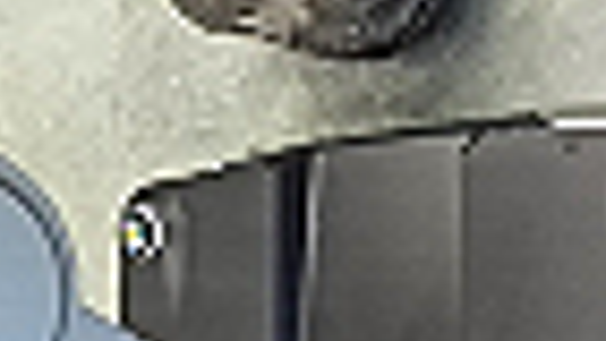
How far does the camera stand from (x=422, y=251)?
0.63 meters

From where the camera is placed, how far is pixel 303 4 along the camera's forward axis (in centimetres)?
76.1

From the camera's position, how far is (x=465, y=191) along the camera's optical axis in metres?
0.56

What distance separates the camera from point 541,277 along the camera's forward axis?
1.675 feet

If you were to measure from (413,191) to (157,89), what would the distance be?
639 millimetres

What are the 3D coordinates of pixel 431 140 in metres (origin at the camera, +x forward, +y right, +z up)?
(0.652, 0.110, 0.026)

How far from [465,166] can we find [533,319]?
0.12 meters

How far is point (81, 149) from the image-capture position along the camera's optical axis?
132.0 centimetres

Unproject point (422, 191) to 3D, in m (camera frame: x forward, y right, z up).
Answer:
(0.643, 0.101, -0.018)

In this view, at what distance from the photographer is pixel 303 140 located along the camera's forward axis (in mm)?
1011

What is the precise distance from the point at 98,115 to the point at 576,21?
79.7 cm

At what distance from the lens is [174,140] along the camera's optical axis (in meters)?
1.17

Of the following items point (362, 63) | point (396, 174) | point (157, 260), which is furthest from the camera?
point (362, 63)

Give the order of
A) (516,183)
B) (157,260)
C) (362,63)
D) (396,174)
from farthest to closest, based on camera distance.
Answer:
(362,63), (157,260), (396,174), (516,183)

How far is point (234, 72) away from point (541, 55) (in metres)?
0.45

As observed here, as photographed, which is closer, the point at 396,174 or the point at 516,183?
the point at 516,183

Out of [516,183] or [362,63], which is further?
[362,63]

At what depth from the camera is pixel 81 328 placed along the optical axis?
35.5 centimetres

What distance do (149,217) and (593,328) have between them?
45.8 cm

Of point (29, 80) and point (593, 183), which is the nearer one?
point (593, 183)

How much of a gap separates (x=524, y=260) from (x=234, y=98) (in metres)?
0.64

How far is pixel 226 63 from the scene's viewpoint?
1.09 metres

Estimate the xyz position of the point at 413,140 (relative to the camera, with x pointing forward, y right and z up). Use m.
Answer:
(0.663, 0.097, 0.026)
